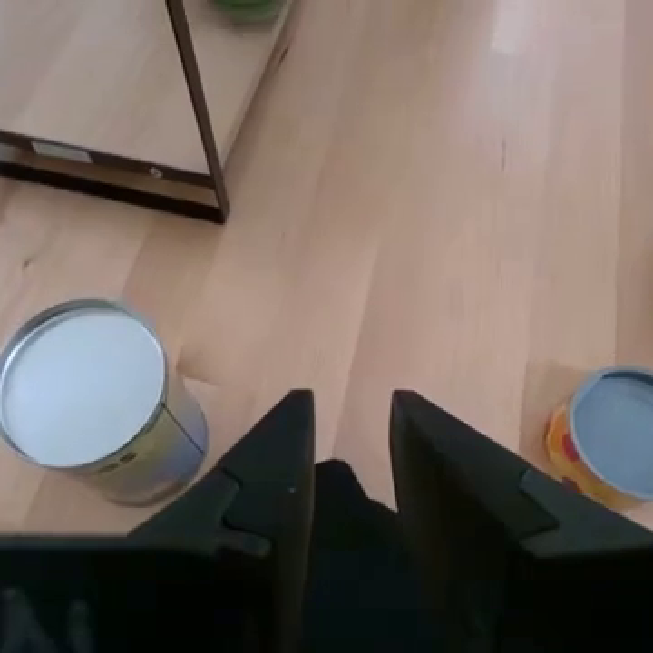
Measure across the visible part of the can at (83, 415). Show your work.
Actual size ≈ 6.1 cm
Opposite edges: (20, 455), (167, 365)
Size in the image = √((167 − 20)² + (455 − 365)²) = 172 px
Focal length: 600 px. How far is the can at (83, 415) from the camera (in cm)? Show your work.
Depth = focal length × actual size ÷ size in the image = 600 × 6.1 ÷ 172 = 21.3 cm
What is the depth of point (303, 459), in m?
0.078
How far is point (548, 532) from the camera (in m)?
0.060
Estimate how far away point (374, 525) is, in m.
0.259
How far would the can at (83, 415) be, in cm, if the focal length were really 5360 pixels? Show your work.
Depth = focal length × actual size ÷ size in the image = 5360 × 6.1 ÷ 172 = 190.1 cm
